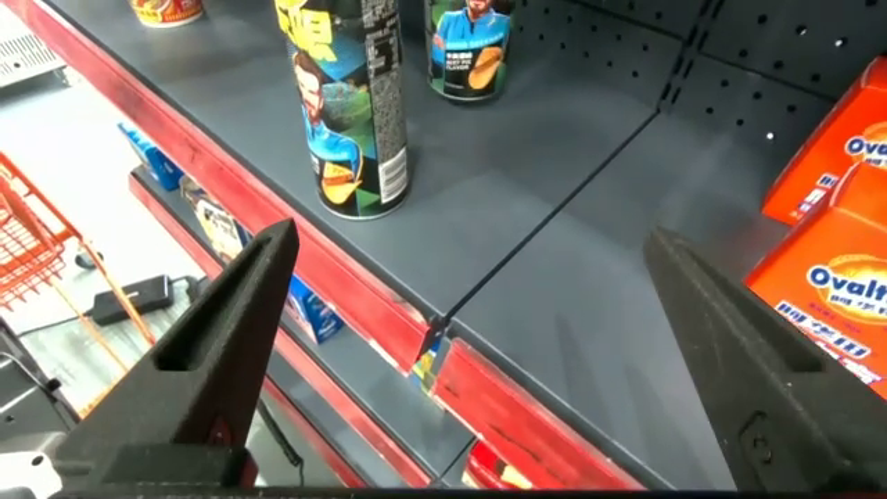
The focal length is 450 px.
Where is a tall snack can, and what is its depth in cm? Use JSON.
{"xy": [343, 32], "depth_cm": 21.7}
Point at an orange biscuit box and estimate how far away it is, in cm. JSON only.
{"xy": [848, 139], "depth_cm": 28.2}
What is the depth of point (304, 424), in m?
1.068
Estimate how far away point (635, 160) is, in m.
0.361
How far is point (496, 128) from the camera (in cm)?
38.2
